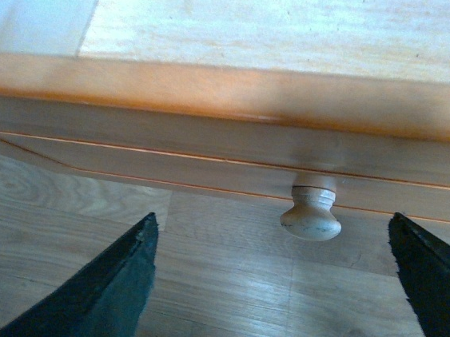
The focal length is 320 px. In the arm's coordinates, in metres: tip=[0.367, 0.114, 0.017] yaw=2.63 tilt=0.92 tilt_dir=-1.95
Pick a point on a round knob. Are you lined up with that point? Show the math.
Round knob: pixel (311, 212)
Where the gripper would land if it went straight down: (289, 264)
Error right in the image: about 0.015 m
Error up in the image: about 0.006 m
Image right, in the arm's axes = (cos(yaw), sin(yaw)) = (cos(2.63), sin(2.63)) = (-0.872, 0.490)
Image up, in the arm's axes = (-sin(yaw), cos(yaw)) = (-0.490, -0.872)
Move = error right * image right + error up * image up = 0.015 * (-0.872, 0.490) + 0.006 * (-0.490, -0.872) = (-0.016, 0.002) m
Target = tip + move = (0.367, 0.114) + (-0.016, 0.002) = (0.351, 0.116) m
Length of the move = sqrt((-0.016)^2 + 0.002^2) = 0.016 m
Lined up (within 0.02 m)? 0.016 < 0.02, so yes
